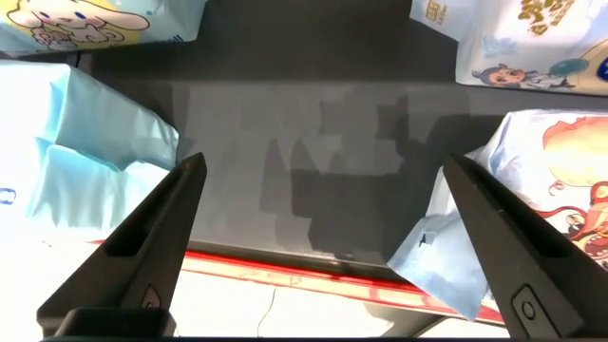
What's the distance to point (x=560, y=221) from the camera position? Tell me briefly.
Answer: Somewhere near 10.6 centimetres.
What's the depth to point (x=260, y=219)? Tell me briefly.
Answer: Maybe 23.3 centimetres.
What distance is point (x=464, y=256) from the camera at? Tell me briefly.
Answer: 12.4 centimetres, roughly.
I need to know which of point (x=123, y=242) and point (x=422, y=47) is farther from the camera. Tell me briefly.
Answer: Probably point (x=422, y=47).
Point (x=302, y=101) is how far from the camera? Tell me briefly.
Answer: 24.7 centimetres or so.
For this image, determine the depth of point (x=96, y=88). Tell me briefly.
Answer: 18.3 centimetres.
